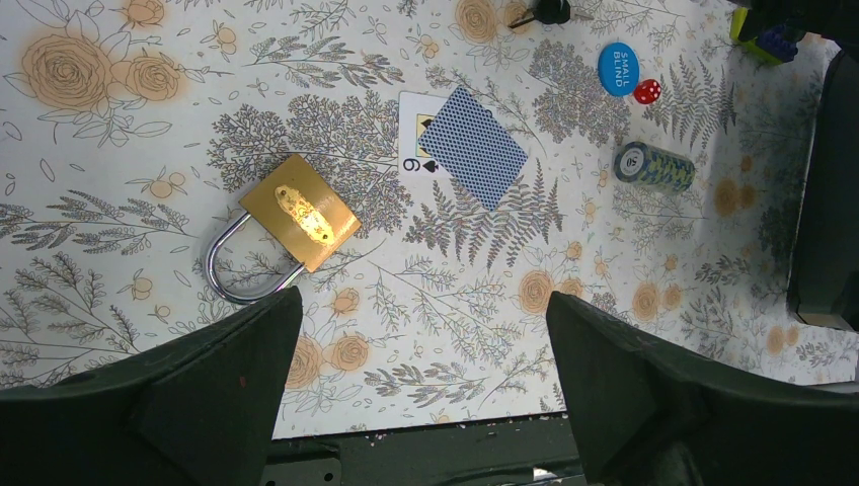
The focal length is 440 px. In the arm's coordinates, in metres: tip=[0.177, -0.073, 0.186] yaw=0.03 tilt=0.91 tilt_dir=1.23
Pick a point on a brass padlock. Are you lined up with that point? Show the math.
Brass padlock: at (296, 207)
Spot straight below the gripper: (325, 263)
Offset right in the picture: about -0.019 m
Offset up in the picture: about 0.038 m
Picture right, in the arm's axes = (cos(yaw), sin(yaw)) = (cos(0.03), sin(0.03)) = (1.000, 0.030)
Picture up, in the arm's axes = (-sin(yaw), cos(yaw)) = (-0.030, 1.000)
Move = offset right * picture right + offset up * picture up = -0.019 * (1.000, 0.030) + 0.038 * (-0.030, 1.000) = (-0.020, 0.037) m
New position = tip + move = (0.177, -0.073) + (-0.020, 0.037) = (0.157, -0.036) m
Length of the move = sqrt((-0.020)^2 + 0.037^2) = 0.042 m
Lined up (within 0.02 m)? 0.042 >= 0.02, so no
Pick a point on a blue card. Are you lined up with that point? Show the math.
Blue card: at (466, 141)
Spot straight below the gripper: (325, 263)
Offset right in the picture: about 0.118 m
Offset up in the picture: about 0.095 m
Picture right, in the arm's axes = (cos(yaw), sin(yaw)) = (cos(0.03), sin(0.03)) = (1.000, 0.030)
Picture up, in the arm's axes = (-sin(yaw), cos(yaw)) = (-0.030, 1.000)
Move = offset right * picture right + offset up * picture up = 0.118 * (1.000, 0.030) + 0.095 * (-0.030, 1.000) = (0.115, 0.099) m
New position = tip + move = (0.177, -0.073) + (0.115, 0.099) = (0.292, 0.026) m
Length of the move = sqrt(0.115^2 + 0.099^2) = 0.152 m
Lined up (within 0.02 m)? 0.152 >= 0.02, so no
